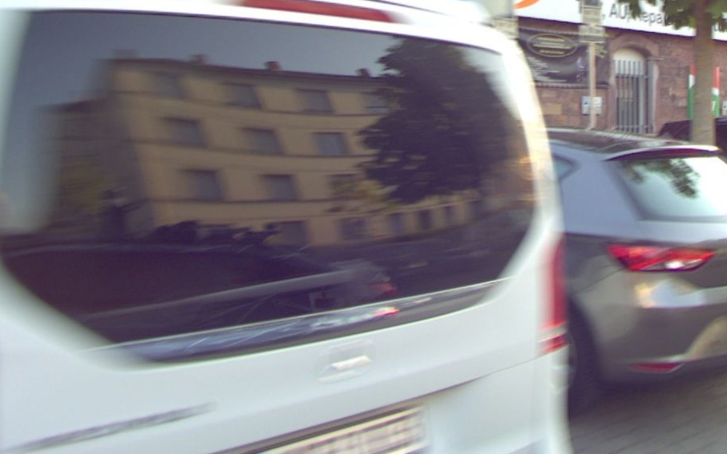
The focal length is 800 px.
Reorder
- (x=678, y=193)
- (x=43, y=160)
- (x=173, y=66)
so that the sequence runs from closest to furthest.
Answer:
(x=43, y=160)
(x=173, y=66)
(x=678, y=193)

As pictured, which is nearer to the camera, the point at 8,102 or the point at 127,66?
the point at 8,102

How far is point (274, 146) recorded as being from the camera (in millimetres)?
1798

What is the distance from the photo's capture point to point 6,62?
149 cm

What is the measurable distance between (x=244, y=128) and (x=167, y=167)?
211mm

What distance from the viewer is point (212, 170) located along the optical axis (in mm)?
1998

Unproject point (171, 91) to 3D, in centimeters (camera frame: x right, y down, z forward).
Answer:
(-40, -28, 169)

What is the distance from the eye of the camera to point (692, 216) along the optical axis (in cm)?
452

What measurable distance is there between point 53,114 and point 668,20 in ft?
22.1

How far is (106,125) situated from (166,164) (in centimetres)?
14

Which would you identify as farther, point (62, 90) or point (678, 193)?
point (678, 193)

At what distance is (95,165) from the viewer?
62.6 inches

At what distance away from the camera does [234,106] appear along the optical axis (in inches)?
71.2

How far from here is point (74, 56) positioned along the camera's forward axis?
5.29 ft

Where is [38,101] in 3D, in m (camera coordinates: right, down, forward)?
(-0.62, -0.24, 1.59)

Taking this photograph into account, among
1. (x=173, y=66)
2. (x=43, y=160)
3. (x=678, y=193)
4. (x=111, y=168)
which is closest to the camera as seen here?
(x=43, y=160)

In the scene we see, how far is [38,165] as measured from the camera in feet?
5.02

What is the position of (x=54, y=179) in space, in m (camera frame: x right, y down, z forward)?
(-0.57, -0.09, 1.56)

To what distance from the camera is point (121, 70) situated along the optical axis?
5.48 ft

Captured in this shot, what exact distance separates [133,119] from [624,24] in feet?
46.4

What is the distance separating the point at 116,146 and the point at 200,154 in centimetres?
16

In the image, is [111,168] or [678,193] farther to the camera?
[678,193]

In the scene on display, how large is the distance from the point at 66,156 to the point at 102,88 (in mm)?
169
